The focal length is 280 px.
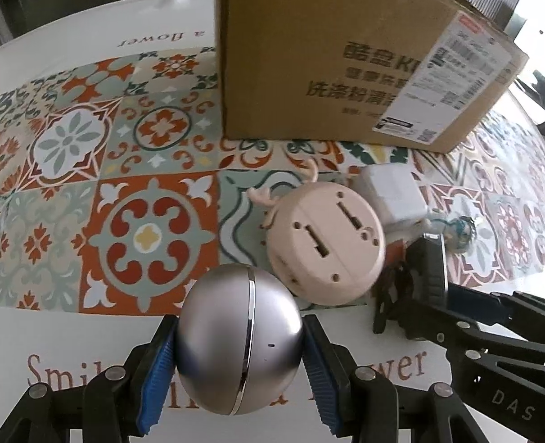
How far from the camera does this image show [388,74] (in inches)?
6.08

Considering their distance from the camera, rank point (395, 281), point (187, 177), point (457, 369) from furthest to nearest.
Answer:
point (187, 177), point (395, 281), point (457, 369)

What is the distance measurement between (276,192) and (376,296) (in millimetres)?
98

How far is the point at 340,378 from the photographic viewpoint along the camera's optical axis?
7.4 cm

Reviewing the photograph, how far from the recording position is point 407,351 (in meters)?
0.157

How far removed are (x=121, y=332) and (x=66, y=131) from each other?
19.5 cm

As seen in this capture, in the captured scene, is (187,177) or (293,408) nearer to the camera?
(293,408)

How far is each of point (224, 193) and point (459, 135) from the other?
0.229 meters

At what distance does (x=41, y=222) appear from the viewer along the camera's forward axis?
156 millimetres

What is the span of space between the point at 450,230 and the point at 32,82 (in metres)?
0.497

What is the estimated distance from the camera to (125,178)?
0.182m

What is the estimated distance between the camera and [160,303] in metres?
0.149

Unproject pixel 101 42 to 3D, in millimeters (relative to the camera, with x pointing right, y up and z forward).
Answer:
(-228, 265, 276)

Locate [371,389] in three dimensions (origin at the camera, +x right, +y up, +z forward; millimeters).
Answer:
(31, -48, 66)

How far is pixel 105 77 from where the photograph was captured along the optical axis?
0.236 meters

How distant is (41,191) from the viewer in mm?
167

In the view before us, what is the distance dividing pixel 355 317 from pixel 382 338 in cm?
2.5

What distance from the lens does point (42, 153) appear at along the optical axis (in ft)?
0.602

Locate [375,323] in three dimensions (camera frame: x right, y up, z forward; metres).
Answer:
(0.068, -0.063, 0.161)

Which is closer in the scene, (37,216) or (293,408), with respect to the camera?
(293,408)

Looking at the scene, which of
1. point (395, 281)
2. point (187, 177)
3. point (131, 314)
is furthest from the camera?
point (187, 177)

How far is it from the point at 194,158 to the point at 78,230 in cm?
10.0

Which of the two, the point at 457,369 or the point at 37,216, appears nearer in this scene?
the point at 457,369
